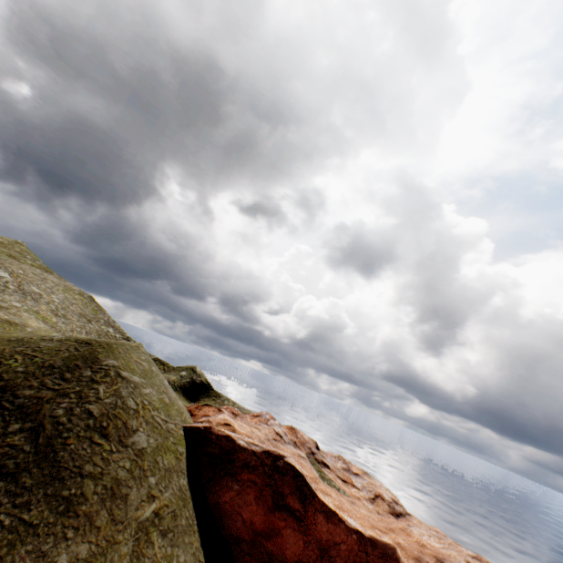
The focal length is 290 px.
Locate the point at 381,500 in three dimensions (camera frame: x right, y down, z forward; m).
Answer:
(14.03, 30.95, 41.40)

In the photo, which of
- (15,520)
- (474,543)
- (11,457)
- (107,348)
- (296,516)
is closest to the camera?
(15,520)

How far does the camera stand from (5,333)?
2683cm

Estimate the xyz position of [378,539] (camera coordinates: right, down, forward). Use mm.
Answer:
(8278, 22130, 25163)

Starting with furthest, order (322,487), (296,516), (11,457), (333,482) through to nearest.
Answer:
1. (333,482)
2. (322,487)
3. (296,516)
4. (11,457)

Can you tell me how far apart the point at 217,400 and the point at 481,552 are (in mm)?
75909

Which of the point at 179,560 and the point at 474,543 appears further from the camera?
the point at 474,543

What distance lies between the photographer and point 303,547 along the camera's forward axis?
874 inches

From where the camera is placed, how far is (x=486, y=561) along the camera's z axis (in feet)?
117

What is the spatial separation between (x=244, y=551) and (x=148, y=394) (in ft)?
45.7

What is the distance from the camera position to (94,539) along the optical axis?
15.3 m

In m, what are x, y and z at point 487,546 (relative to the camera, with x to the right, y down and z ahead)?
(51.74, 66.55, 73.80)

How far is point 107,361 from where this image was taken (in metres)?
24.6

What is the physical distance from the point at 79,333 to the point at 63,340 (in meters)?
23.1

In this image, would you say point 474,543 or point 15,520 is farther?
point 474,543

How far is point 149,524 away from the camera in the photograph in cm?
1799

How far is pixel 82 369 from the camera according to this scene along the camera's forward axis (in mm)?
22878

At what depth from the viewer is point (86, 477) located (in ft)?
56.0

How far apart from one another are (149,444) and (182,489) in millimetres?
4131

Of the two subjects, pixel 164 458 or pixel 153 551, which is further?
pixel 164 458

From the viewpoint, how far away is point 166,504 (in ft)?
64.4

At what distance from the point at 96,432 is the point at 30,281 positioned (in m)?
39.0

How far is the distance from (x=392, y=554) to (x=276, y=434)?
50.0 ft
